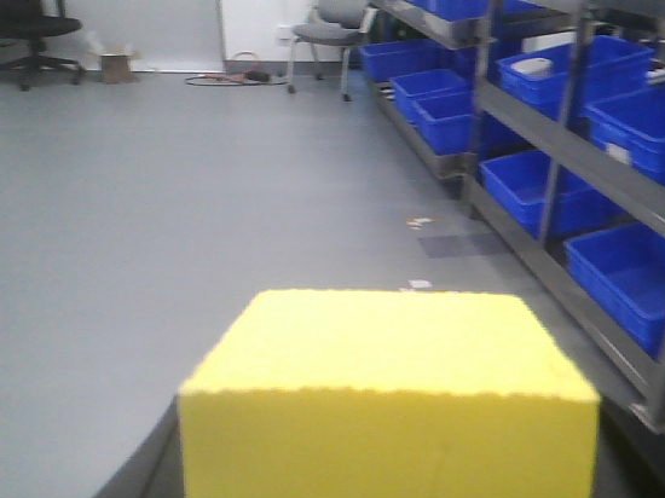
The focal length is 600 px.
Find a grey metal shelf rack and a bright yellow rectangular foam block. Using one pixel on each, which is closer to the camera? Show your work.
Grey metal shelf rack: at (600, 164), depth ≈ 161.2 cm
Bright yellow rectangular foam block: at (387, 423), depth ≈ 7.4 cm
Compare the depths: 7.4 < 161.2
Closer: bright yellow rectangular foam block
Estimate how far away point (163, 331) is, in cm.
176.9
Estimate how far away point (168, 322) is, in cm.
181.7
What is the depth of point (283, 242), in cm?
235.2
